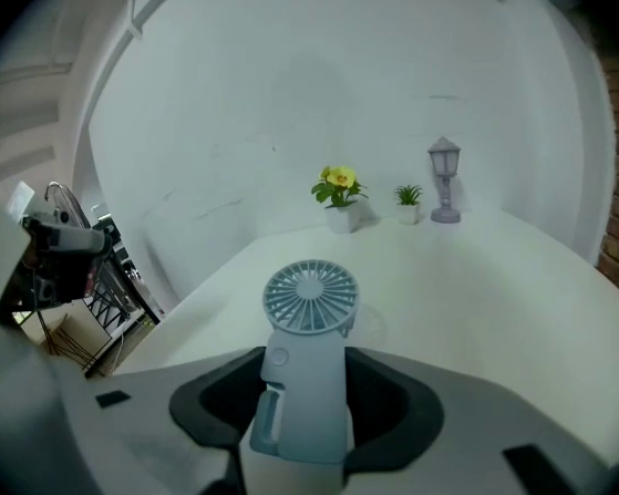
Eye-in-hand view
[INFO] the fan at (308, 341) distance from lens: 91 mm
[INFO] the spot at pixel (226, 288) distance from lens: 301 mm
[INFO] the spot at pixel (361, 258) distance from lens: 282 mm
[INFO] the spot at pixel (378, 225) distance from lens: 399 mm
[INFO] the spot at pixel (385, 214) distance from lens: 435 mm
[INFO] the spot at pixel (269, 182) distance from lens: 488 mm
